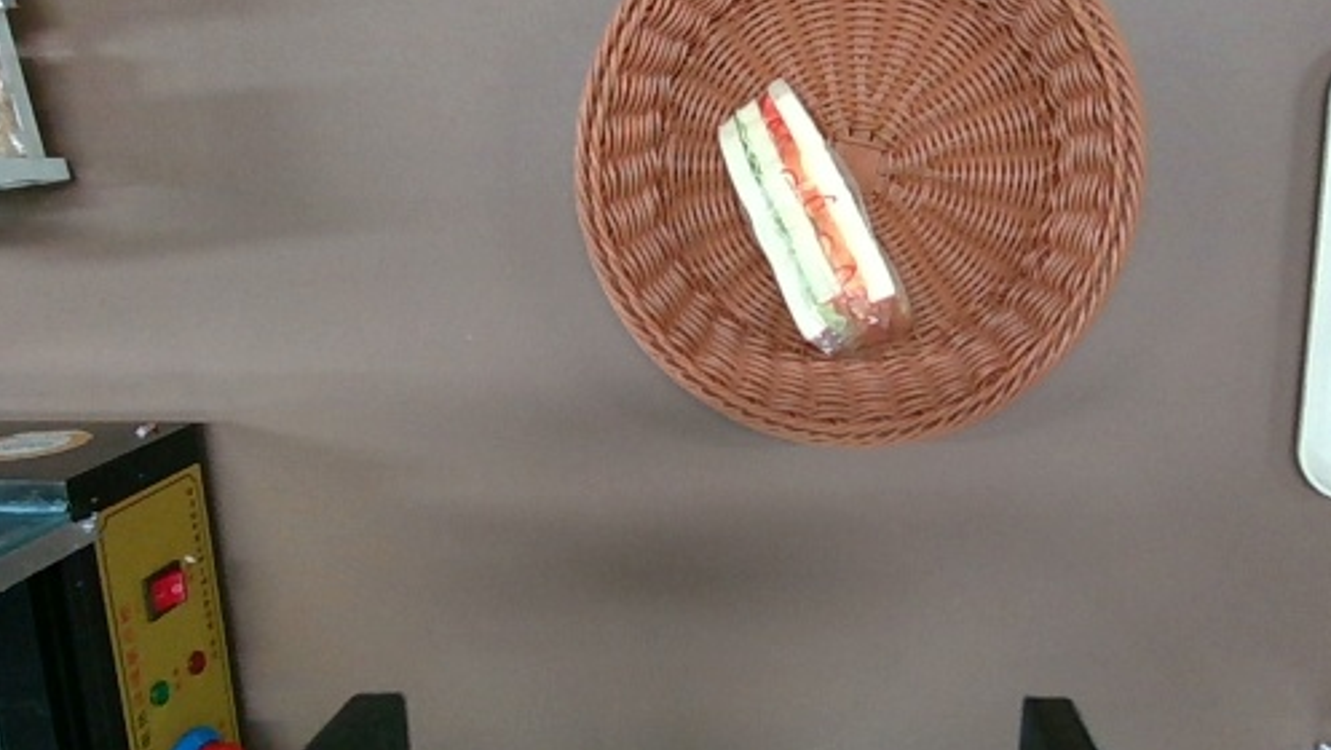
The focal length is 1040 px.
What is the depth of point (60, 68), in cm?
59.1
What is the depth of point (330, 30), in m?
0.58
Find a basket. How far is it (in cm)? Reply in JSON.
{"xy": [1008, 73], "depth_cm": 56.1}
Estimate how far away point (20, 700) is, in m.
0.52
